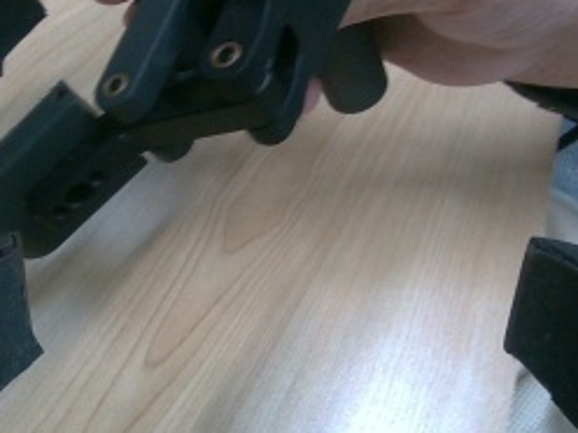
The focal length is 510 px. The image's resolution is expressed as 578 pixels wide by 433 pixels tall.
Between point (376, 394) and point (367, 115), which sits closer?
point (376, 394)

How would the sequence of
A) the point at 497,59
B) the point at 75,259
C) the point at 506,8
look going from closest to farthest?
1. the point at 506,8
2. the point at 497,59
3. the point at 75,259

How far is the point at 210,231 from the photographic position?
0.215 m

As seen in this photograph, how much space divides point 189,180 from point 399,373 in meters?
0.121

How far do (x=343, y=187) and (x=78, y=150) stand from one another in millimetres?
173

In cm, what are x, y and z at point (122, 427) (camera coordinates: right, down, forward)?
(-5.4, 6.9, 15.7)

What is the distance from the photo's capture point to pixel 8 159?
0.089m

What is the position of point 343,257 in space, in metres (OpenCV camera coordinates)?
(0.023, 0.018, 0.227)

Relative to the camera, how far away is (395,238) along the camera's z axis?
0.242 metres

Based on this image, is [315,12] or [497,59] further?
[497,59]

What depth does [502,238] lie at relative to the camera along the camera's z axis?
262mm

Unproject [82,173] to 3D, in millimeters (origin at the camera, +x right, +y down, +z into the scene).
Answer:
(-40, -8, 94)

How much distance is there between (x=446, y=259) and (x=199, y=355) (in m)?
0.125

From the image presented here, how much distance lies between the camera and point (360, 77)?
17.7cm

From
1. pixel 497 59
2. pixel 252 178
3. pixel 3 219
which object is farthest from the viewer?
pixel 252 178

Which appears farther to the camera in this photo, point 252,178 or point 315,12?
point 252,178

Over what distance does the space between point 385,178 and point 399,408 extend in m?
0.118

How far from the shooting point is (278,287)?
208 millimetres

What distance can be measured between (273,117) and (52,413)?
4.97 inches

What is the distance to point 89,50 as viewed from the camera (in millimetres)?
266

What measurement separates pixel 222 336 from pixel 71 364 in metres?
0.055

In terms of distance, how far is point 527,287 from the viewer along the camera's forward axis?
0.303 ft

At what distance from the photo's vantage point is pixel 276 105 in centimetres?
8.9
